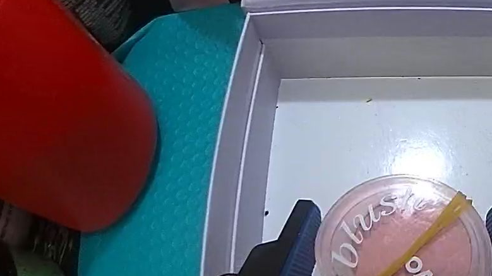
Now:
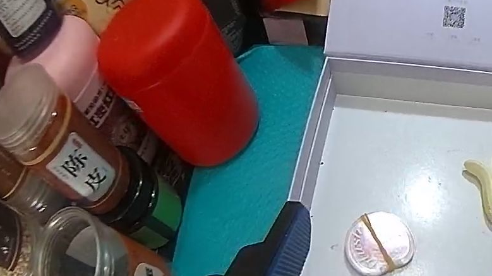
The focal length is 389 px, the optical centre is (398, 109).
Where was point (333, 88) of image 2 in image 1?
[271, 68]
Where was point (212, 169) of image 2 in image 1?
[103, 234]
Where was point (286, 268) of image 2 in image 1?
on the gripper
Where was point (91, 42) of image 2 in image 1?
out of view
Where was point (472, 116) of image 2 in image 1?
out of view
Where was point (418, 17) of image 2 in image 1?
out of view
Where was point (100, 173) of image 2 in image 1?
out of view
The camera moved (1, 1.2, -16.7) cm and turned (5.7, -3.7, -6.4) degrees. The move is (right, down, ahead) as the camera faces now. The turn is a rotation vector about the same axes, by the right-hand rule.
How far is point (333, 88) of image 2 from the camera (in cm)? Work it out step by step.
In image 1: (271, 68)
Lens distortion: too large to triangulate
Depth by eye ≈ 37.0 cm
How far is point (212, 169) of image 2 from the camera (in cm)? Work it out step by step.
In image 1: (103, 234)
Lens distortion: too large to triangulate
Depth by eye ≈ 34.0 cm
